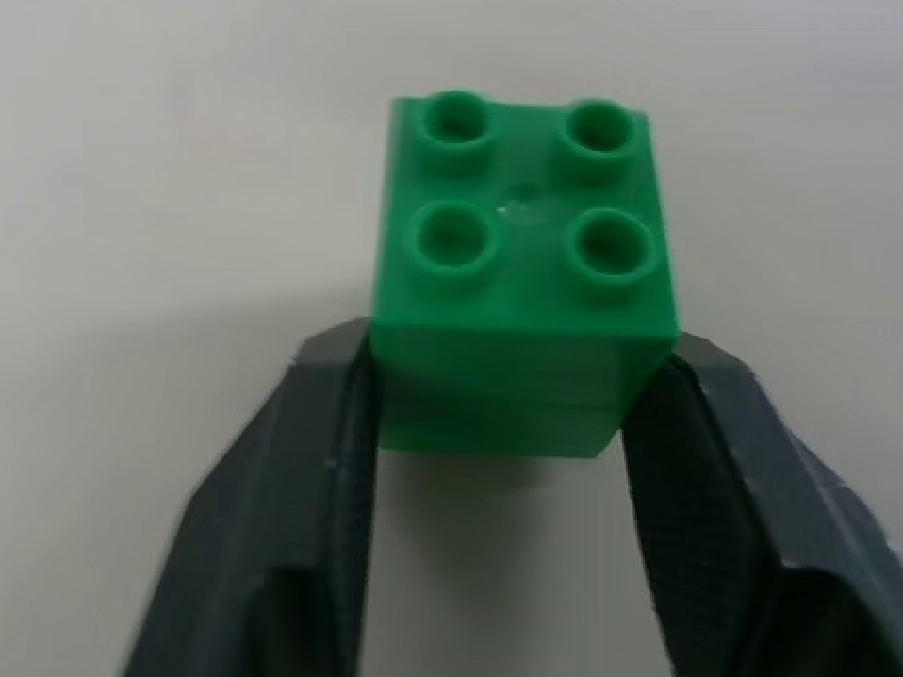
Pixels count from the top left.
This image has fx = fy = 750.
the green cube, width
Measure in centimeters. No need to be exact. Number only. 3
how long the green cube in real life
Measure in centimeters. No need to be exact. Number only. 4
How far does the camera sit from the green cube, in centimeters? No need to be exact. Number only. 7
